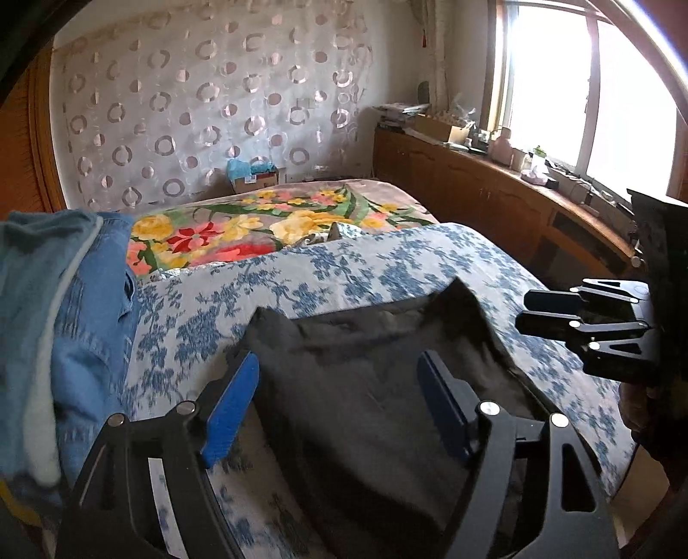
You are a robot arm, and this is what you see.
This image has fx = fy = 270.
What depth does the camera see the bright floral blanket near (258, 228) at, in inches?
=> Roughly 34.5 in
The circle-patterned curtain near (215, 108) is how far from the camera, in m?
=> Roughly 1.239 m
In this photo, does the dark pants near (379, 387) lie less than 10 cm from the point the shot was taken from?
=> No
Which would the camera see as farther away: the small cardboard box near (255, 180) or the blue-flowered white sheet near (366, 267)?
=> The small cardboard box
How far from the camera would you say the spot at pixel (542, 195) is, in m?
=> Roughly 0.884 m
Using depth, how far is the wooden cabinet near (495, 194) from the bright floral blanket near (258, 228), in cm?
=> Roughly 115.3 cm
